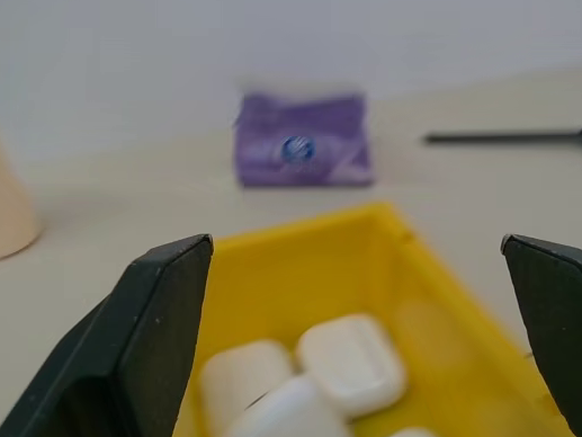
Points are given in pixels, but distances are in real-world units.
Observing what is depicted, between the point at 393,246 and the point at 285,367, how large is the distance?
0.249 ft

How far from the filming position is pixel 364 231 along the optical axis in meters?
0.214

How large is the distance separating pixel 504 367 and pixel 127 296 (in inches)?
4.54

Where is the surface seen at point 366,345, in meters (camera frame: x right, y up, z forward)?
(0.035, -0.060, 0.205)

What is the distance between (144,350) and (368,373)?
5.91 inches

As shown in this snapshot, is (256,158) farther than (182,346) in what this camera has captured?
Yes

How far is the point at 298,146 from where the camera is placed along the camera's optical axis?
36.4 cm

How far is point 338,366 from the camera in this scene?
0.201 m

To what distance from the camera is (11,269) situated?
32.5 cm

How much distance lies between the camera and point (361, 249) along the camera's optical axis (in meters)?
0.218

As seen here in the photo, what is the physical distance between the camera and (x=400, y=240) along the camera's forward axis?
19.0cm

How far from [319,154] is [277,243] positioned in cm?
16.5

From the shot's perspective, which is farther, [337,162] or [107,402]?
[337,162]

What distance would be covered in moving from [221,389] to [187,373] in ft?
0.388

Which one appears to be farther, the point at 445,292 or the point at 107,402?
the point at 445,292

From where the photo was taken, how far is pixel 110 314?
0.219ft

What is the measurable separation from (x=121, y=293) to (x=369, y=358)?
0.153 meters

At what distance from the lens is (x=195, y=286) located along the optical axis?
92mm

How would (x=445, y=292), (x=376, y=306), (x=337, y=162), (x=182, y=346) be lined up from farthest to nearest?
(x=337, y=162), (x=376, y=306), (x=445, y=292), (x=182, y=346)

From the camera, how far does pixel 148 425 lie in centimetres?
6.7

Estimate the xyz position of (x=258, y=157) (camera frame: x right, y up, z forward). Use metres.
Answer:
(-0.027, 0.050, 0.369)

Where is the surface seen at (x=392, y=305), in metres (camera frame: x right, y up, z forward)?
(0.047, -0.041, 0.204)

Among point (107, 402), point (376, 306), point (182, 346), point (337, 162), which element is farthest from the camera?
point (337, 162)
